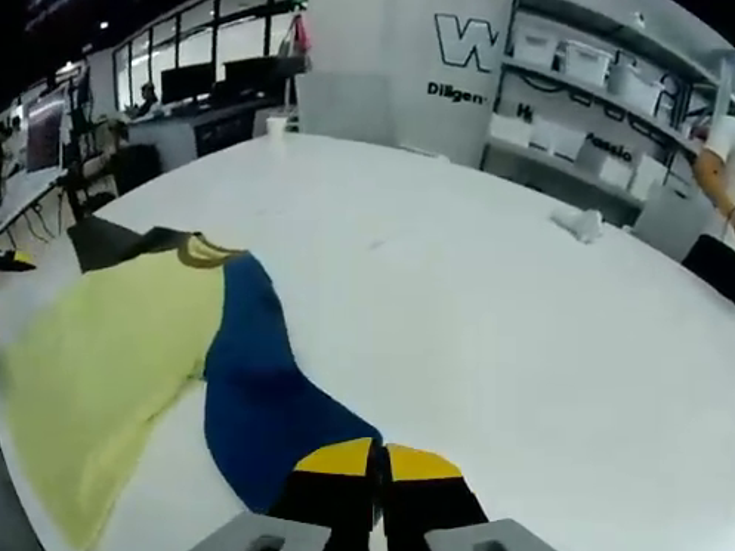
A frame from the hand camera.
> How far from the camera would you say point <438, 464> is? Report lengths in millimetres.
Approximately 82 millimetres.
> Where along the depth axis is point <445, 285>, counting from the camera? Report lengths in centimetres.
Its depth is about 41.9 centimetres.
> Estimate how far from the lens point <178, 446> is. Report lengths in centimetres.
I'd say 20.9 centimetres.
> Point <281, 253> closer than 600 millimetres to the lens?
yes
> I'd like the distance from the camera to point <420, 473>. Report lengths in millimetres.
77 millimetres.
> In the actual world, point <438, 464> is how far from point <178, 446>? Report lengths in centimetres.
Best guess: 24.7 centimetres.
